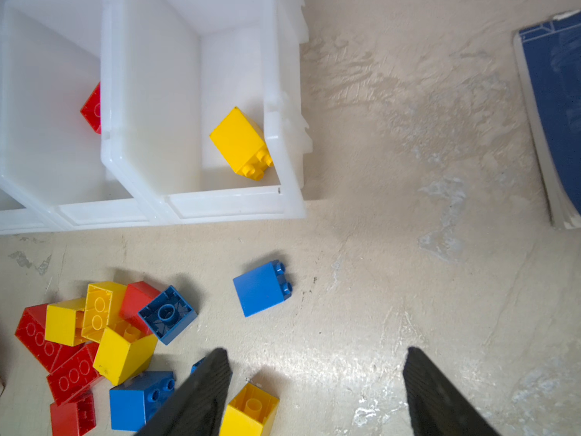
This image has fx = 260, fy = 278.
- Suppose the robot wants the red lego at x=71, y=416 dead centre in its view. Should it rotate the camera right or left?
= left
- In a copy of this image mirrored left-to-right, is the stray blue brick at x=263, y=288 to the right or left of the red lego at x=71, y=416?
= left
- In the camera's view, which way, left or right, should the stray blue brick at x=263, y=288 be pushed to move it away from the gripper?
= left
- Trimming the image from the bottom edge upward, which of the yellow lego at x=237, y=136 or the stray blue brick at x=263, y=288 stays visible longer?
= the yellow lego
